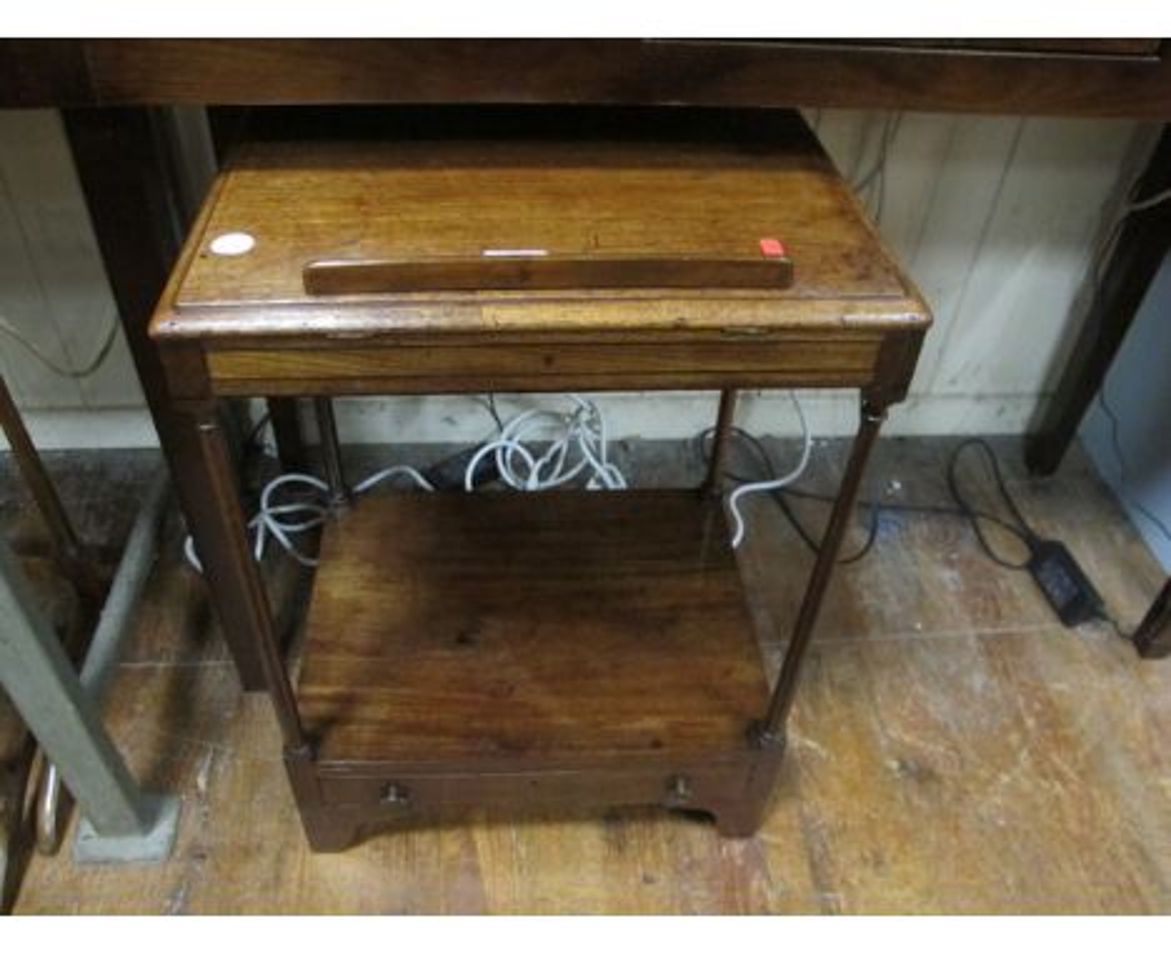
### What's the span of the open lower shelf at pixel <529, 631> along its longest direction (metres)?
0.416 m

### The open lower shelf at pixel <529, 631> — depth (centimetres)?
137.5 cm

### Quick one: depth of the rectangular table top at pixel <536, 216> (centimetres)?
101.9 cm

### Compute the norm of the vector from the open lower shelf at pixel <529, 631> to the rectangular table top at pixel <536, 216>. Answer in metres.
0.485 m

